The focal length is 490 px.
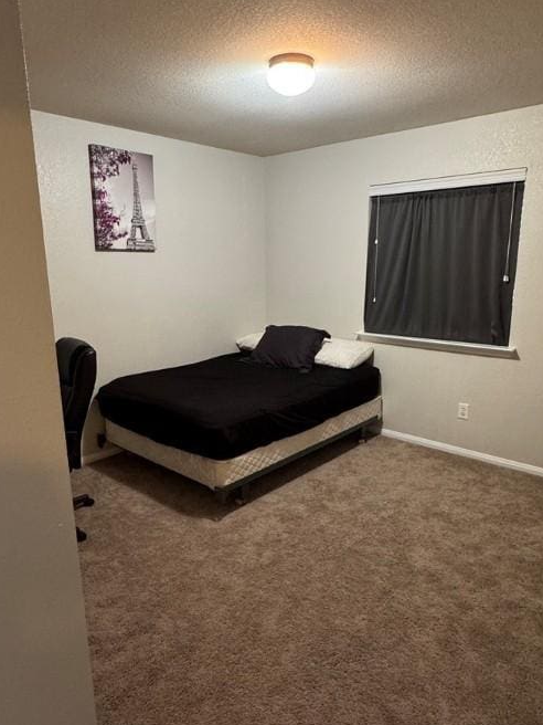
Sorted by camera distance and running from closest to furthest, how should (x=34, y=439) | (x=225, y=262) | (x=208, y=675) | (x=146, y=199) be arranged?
(x=34, y=439)
(x=208, y=675)
(x=146, y=199)
(x=225, y=262)

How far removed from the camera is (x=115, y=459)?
3678 millimetres

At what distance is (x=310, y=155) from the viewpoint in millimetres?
4238

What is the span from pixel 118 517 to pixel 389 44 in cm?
278

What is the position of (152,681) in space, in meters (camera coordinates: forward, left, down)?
(1.73, 0.43, 1.15)

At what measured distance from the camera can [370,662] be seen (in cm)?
180

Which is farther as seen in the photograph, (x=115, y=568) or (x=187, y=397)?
(x=187, y=397)

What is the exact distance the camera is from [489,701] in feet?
5.40

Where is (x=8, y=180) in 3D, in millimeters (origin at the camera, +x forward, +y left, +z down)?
(768, 415, -286)

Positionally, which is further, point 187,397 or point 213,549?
point 187,397

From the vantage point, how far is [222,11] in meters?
1.86

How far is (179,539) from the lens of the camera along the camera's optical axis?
2601 mm

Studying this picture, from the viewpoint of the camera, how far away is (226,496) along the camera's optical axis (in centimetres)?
295

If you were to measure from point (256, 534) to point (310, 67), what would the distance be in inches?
92.5

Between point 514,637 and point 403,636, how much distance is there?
44 centimetres

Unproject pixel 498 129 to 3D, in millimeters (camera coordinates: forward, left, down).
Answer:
(3207, -1487, -1522)

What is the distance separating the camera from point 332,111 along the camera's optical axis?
3120mm

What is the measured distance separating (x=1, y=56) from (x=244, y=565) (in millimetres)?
2215

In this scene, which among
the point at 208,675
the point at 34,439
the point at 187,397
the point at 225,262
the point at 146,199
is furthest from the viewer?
the point at 225,262

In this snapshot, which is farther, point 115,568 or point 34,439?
point 115,568

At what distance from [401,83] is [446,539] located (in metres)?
2.46

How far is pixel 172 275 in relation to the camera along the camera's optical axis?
3995 mm

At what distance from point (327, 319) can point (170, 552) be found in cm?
255
